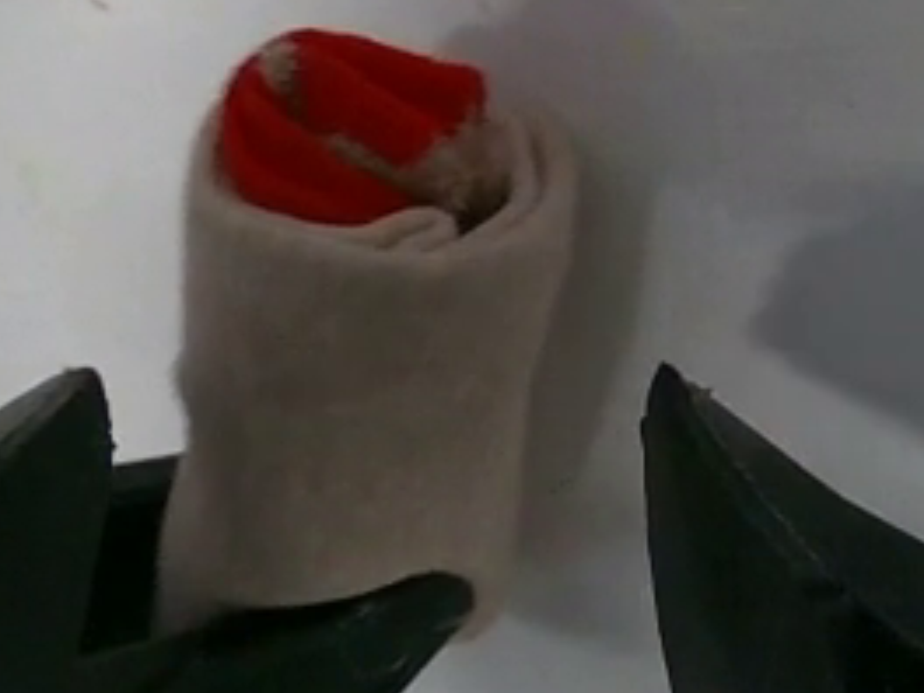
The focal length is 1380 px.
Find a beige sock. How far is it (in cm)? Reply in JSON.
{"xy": [358, 369], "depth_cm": 14.9}
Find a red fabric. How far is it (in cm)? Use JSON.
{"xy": [316, 89], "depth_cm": 15.2}
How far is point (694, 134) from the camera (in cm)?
15.3
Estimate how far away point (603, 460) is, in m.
0.19
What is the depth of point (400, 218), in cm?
14.7
